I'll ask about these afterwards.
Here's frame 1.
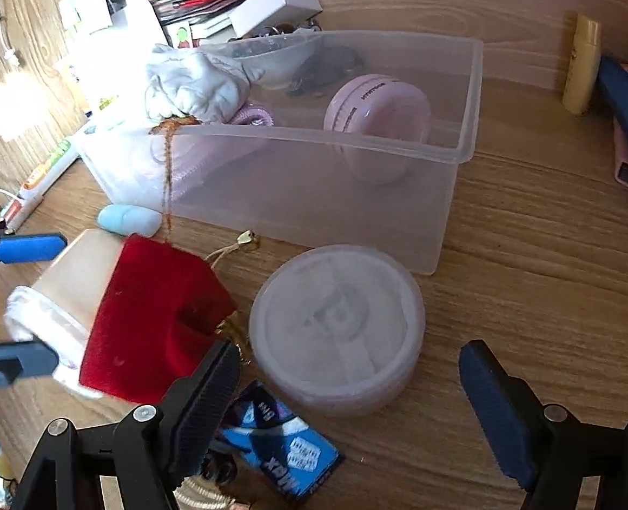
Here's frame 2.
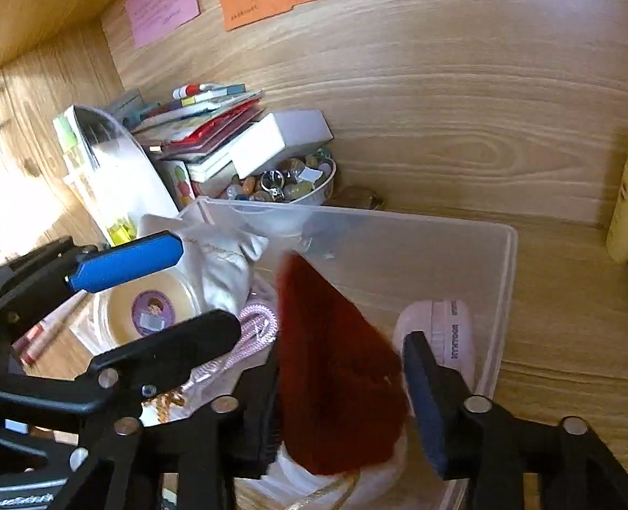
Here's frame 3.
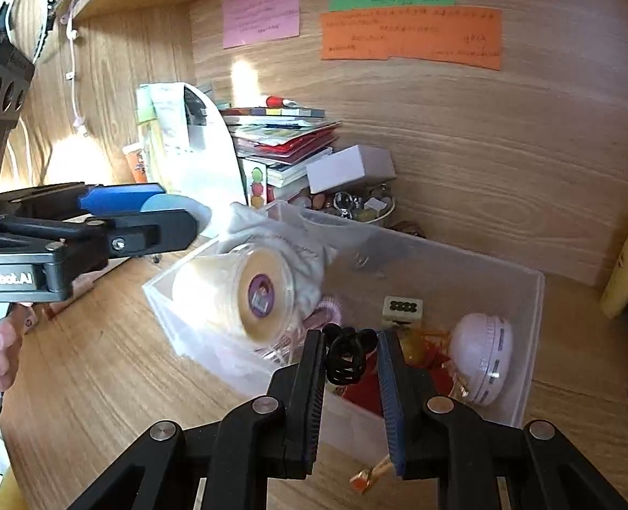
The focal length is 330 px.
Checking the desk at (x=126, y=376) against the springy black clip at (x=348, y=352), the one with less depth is the springy black clip.
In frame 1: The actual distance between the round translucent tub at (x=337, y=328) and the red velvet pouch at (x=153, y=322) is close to 73 mm.
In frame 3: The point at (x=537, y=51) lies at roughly 216 mm from the camera.
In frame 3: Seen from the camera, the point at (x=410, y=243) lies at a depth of 264 mm.
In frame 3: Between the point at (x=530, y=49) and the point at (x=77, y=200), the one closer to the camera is the point at (x=77, y=200).
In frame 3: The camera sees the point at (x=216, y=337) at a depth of 192 mm.
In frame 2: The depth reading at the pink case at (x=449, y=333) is 135 mm.
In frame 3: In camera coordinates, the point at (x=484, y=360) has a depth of 175 mm.
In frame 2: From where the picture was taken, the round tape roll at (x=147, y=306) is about 171 mm away.
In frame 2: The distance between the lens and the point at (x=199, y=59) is 340 mm.
